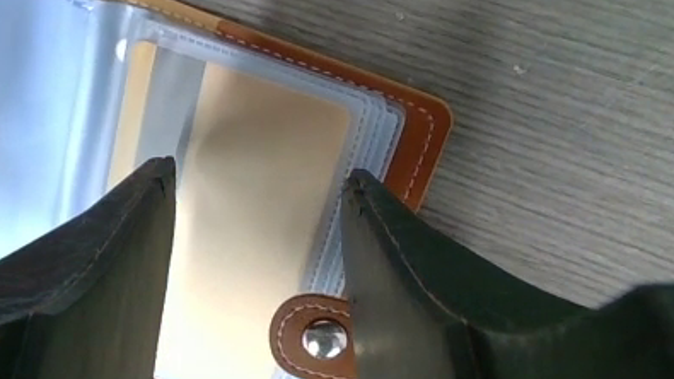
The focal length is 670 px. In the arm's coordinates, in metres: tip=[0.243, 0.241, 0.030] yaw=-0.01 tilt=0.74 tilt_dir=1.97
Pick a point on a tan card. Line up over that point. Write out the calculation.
Tan card: at (248, 204)
Going straight down, the gripper lands at: (270, 167)
Error right in the picture ≈ -0.006 m
Error up in the picture ≈ -0.010 m
Picture right, in the arm's axes = (cos(yaw), sin(yaw)) = (cos(-0.01), sin(-0.01)) = (1.000, -0.010)
Picture up, in the arm's axes = (-sin(yaw), cos(yaw)) = (0.010, 1.000)
Move = error right × picture right + error up × picture up = -0.006 × (1.000, -0.010) + (-0.010) × (0.010, 1.000) = (-0.006, -0.010) m
New position = tip + move = (0.243, 0.241) + (-0.006, -0.010) = (0.237, 0.231) m
Distance to move = √((-0.006)² + (-0.010)²) = 0.012 m
Already lined up (within 0.02 m)? 0.012 < 0.02, so yes
